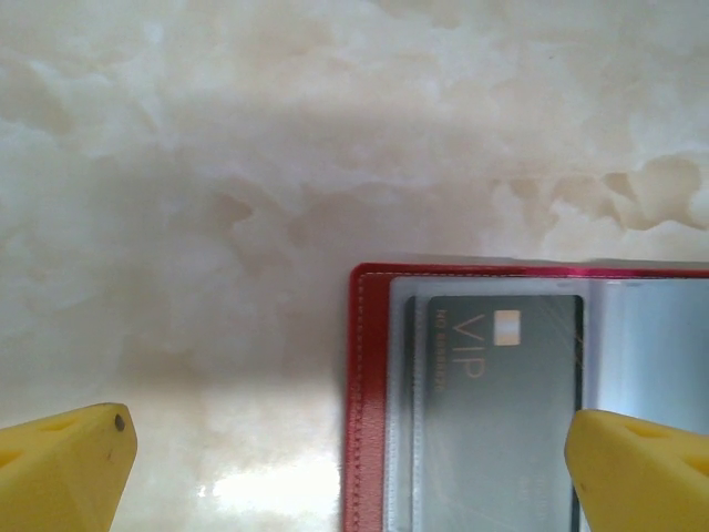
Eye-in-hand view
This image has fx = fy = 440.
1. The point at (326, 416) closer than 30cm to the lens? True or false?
true
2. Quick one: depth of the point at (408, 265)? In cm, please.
14.0cm
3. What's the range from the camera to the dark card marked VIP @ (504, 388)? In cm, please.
14.6cm
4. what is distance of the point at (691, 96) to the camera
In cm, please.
15.7cm
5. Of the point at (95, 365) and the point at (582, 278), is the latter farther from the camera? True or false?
true
